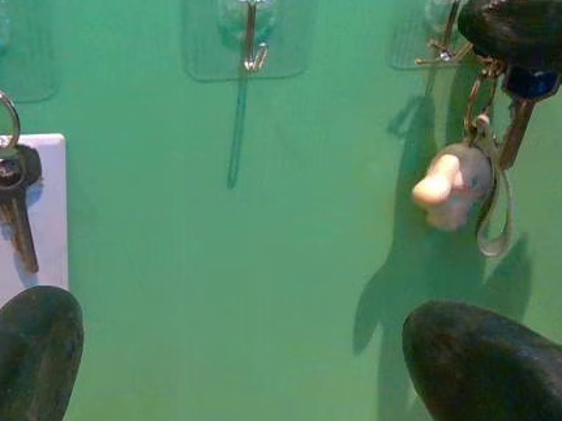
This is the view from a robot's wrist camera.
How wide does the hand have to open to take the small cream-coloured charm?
Approx. 39 mm.
